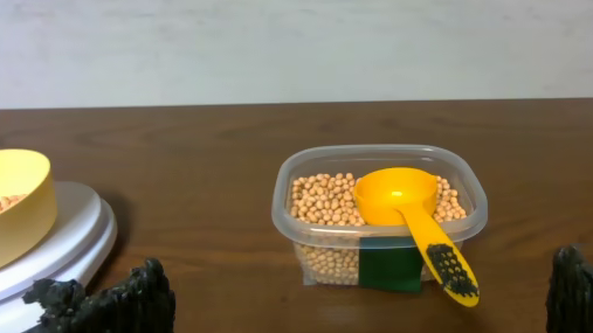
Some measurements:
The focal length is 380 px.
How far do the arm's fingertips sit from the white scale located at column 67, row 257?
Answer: Approx. 29.1 cm
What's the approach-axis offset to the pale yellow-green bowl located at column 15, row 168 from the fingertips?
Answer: Approx. 21.6 cm
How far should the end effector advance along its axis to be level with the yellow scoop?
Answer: Approx. 20.6 cm
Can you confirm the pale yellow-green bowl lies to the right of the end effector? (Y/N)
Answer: N
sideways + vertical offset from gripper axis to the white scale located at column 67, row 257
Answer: 21.7 cm to the left and 11.4 cm down
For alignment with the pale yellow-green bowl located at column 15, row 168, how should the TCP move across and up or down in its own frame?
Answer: 28.8 cm to the left and 6.8 cm down
